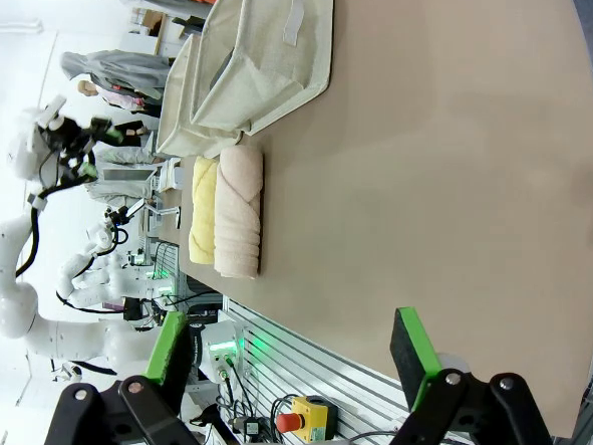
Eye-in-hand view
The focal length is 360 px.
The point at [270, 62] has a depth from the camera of 15.8in.
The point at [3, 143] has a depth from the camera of 149.0in.
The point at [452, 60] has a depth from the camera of 10.8in.
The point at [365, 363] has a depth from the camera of 13.8in.
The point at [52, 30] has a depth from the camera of 159.5in.
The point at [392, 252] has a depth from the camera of 13.1in.
